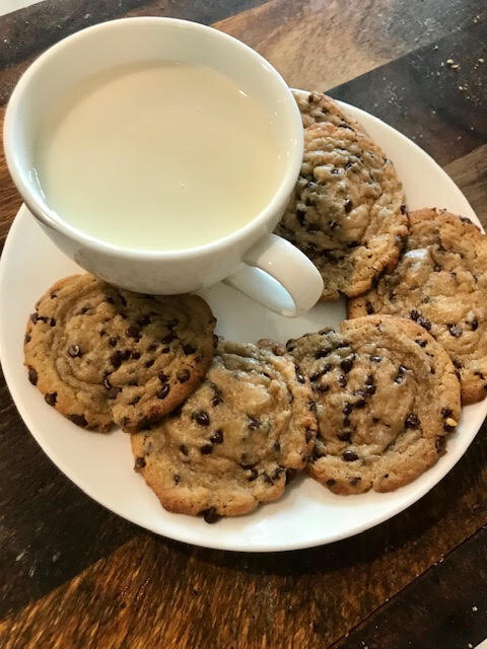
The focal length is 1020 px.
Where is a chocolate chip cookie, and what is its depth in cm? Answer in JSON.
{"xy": [116, 351], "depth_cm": 38.8}
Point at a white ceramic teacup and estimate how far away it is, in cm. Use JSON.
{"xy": [175, 264], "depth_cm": 34.7}
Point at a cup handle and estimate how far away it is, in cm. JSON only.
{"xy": [282, 274], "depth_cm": 36.1}
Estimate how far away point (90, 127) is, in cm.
38.5
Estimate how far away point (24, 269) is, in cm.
40.8
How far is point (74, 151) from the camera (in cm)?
37.8
